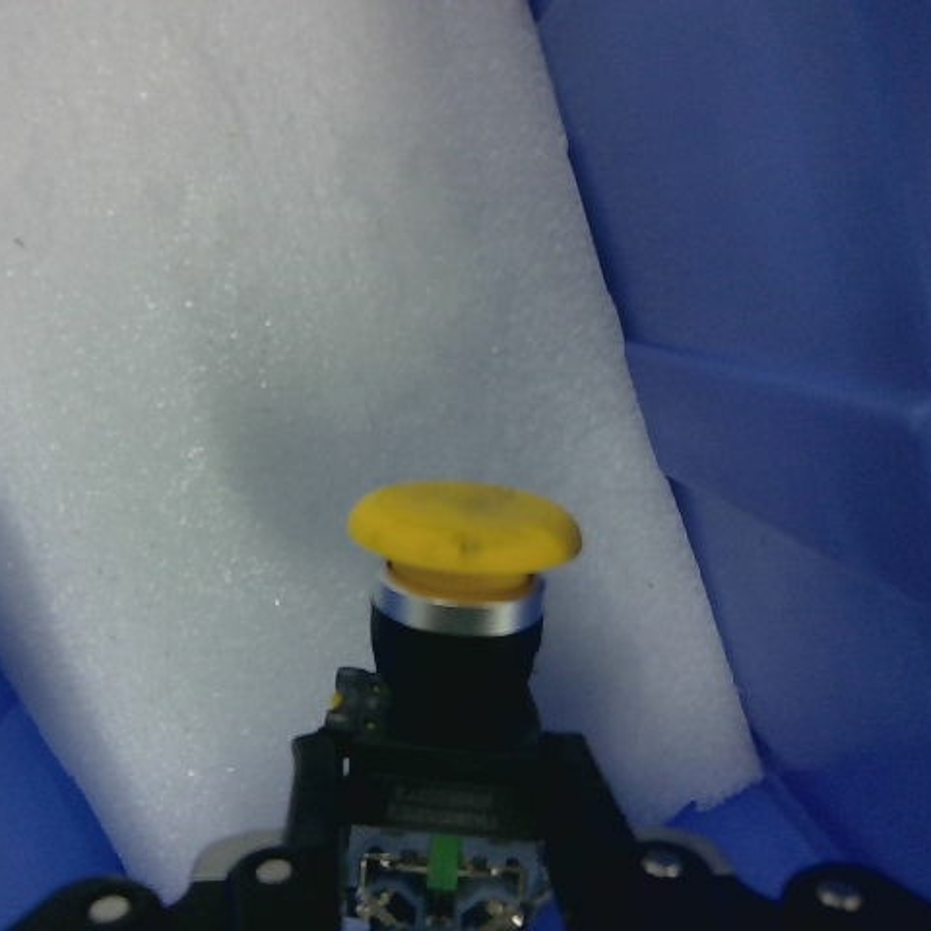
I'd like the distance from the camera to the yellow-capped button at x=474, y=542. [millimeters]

152 millimeters

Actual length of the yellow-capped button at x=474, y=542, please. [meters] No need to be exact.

0.04 meters

